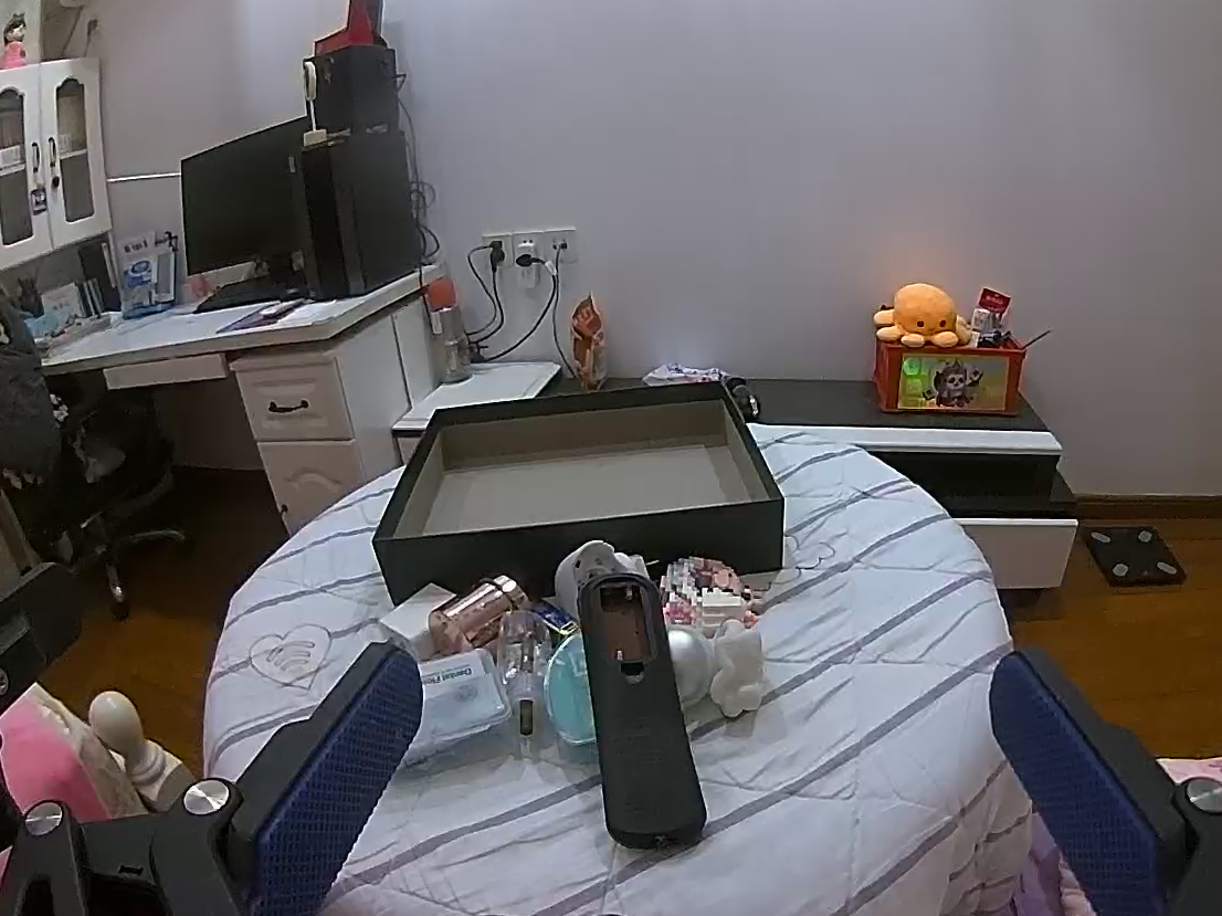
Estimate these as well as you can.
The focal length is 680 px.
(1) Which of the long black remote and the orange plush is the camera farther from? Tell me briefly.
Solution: The more distant is the orange plush.
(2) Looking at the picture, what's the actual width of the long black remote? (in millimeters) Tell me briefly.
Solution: Probably around 41 millimeters.
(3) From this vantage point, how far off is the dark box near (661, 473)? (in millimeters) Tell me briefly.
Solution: It's roughly 605 millimeters from the lens.
